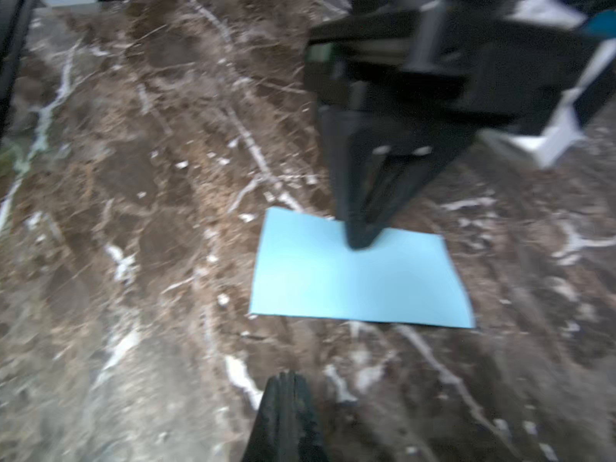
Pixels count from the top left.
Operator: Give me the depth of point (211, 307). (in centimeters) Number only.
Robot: 14.0
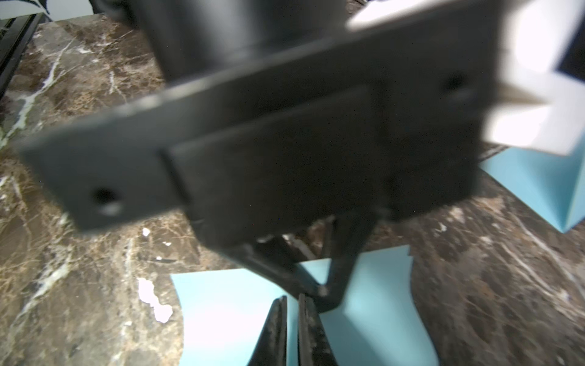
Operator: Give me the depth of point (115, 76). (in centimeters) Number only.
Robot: 24.1
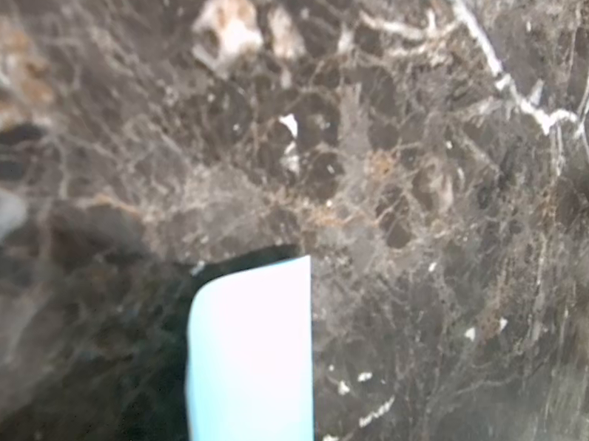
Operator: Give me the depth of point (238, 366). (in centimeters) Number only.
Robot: 9.7
